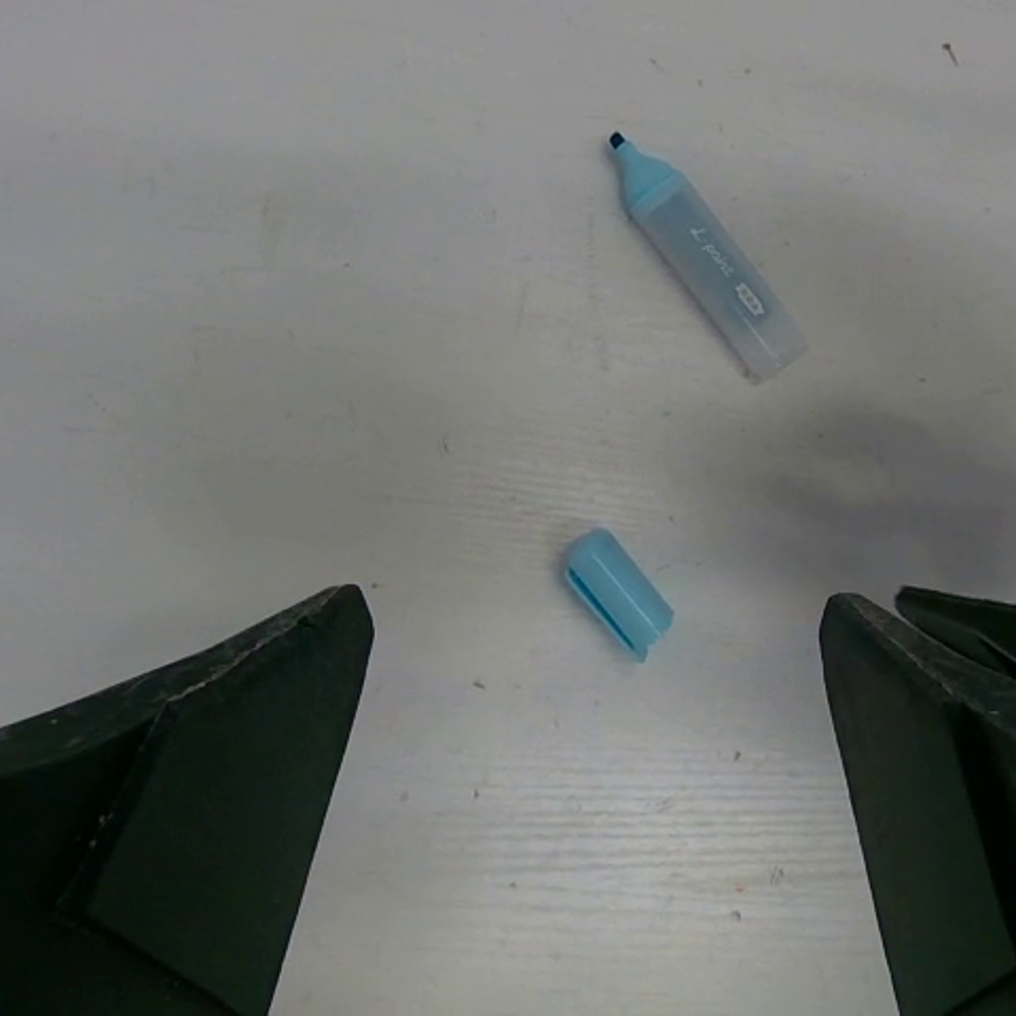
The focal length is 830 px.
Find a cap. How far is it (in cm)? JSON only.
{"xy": [619, 591], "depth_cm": 27.1}
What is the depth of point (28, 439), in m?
0.256
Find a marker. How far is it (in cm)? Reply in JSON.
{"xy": [699, 259], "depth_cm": 29.5}
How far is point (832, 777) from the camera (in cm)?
30.1
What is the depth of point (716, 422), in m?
0.302
